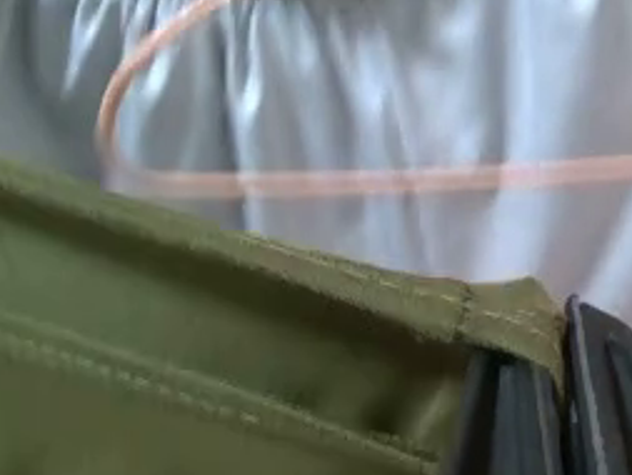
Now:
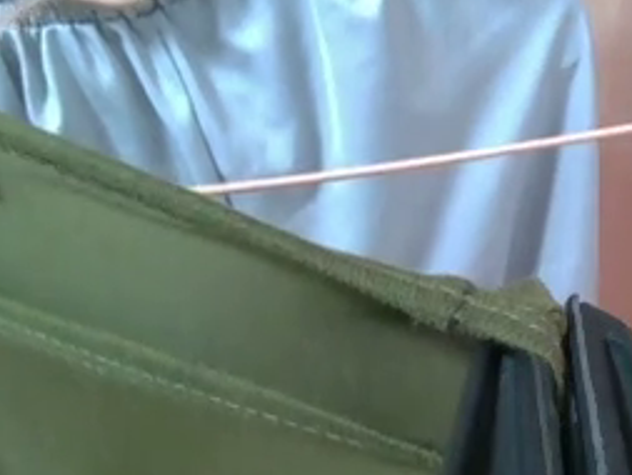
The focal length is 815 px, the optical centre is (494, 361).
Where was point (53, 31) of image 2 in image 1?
[264, 10]
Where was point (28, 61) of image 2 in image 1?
[236, 39]
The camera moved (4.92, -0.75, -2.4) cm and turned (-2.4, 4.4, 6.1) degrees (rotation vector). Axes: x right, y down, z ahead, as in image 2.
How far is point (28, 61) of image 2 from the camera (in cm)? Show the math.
Same point in image 1: (236, 39)
Lens distortion: too large to triangulate
Depth by eye ~ 35.7 cm
